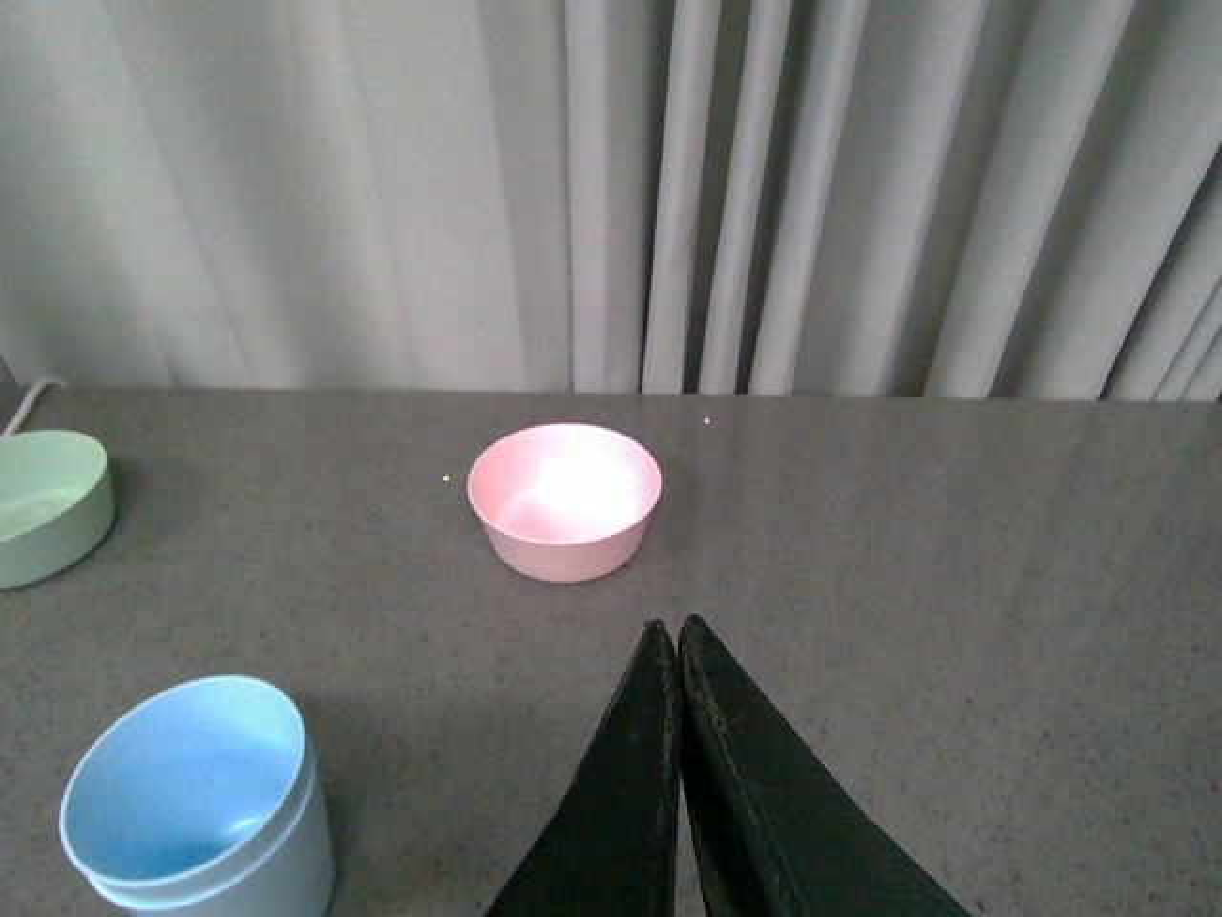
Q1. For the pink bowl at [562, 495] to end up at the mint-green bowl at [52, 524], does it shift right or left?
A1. left

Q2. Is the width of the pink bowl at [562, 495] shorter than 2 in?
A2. no

